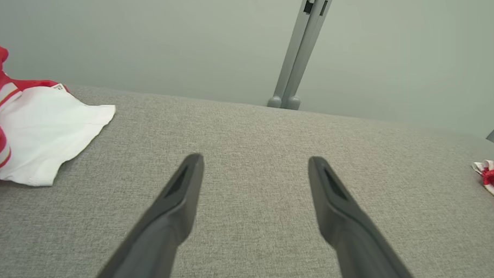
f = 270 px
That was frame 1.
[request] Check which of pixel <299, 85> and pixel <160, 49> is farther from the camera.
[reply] pixel <299, 85>
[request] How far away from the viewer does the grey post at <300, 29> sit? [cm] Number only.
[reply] 63.6
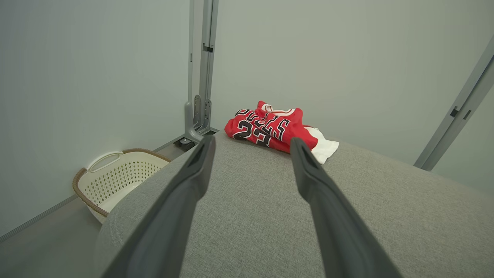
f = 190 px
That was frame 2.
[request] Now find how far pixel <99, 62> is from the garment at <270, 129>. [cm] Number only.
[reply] 48.0
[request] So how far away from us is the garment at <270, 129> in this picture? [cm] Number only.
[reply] 37.2
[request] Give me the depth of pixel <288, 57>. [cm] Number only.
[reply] 66.4
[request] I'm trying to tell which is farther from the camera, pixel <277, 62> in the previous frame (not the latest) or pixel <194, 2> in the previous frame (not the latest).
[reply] pixel <277, 62> in the previous frame (not the latest)
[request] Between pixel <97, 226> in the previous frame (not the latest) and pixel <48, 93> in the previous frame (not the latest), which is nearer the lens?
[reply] pixel <97, 226> in the previous frame (not the latest)
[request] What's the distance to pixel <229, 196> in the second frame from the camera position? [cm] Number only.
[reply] 27.4
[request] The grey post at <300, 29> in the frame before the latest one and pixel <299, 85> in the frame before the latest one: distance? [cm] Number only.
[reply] 15.5
